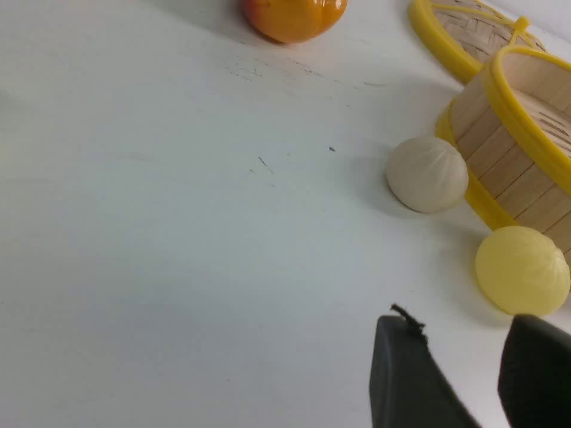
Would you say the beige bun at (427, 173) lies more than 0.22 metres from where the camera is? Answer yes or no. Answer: Yes
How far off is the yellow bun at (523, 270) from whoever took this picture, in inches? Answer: Roughly 11.9 inches
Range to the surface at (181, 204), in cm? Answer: Roughly 25.8 centimetres
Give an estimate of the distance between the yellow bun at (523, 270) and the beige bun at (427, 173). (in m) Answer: Roughly 0.075 metres
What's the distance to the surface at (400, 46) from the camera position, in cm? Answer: Roughly 51.8 centimetres
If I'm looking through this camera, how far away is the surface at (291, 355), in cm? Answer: Roughly 23.1 centimetres
